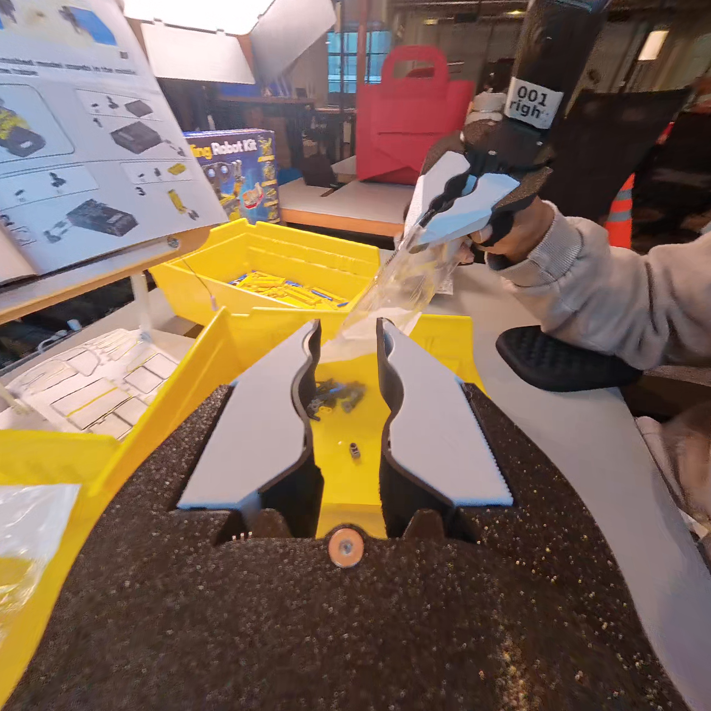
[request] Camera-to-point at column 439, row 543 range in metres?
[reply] 0.053
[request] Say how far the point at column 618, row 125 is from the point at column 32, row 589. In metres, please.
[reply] 1.516
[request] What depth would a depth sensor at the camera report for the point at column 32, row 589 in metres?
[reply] 0.203
